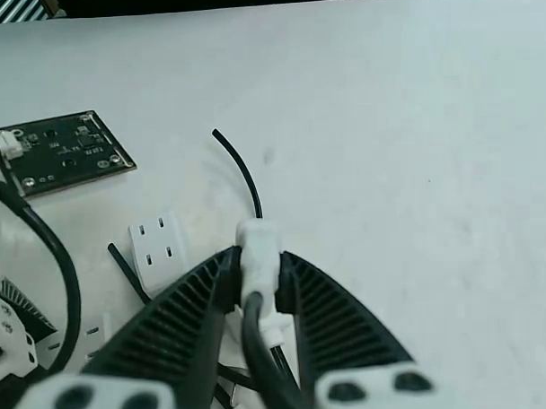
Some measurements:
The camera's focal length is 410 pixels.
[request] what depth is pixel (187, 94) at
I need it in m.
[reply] ~0.34 m
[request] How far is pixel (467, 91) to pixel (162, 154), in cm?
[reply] ~23 cm
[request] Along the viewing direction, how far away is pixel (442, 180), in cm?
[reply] ~26 cm
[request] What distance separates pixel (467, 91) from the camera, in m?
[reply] ~0.30 m
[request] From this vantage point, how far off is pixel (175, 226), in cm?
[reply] ~24 cm
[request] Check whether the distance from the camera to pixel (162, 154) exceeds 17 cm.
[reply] yes
